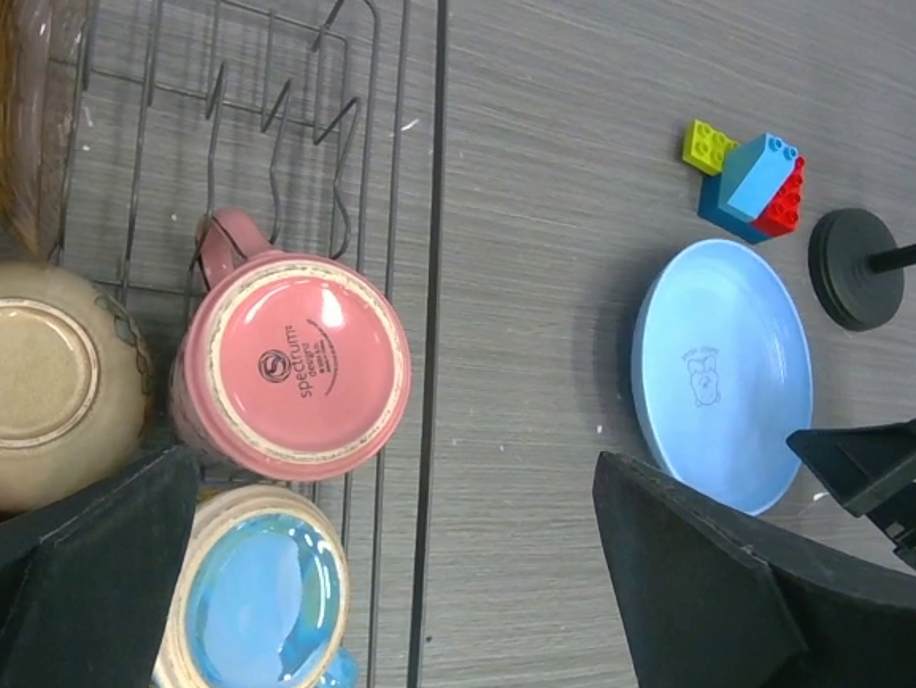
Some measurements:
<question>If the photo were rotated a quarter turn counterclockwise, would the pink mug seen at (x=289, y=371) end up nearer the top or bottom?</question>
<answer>bottom</answer>
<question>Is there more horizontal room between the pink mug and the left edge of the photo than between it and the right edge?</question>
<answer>no</answer>
